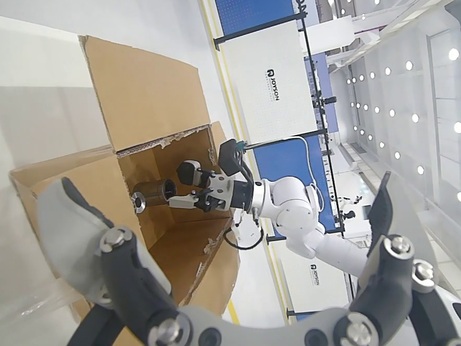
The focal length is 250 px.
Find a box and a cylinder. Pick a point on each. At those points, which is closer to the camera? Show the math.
Box: pixel (151, 98), depth ≈ 33.0 cm
Cylinder: pixel (156, 192), depth ≈ 49.6 cm
Compare the depths: 33.0 < 49.6
Answer: box
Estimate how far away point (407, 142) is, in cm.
650.6
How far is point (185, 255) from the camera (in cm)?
46.4
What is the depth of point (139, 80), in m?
0.31
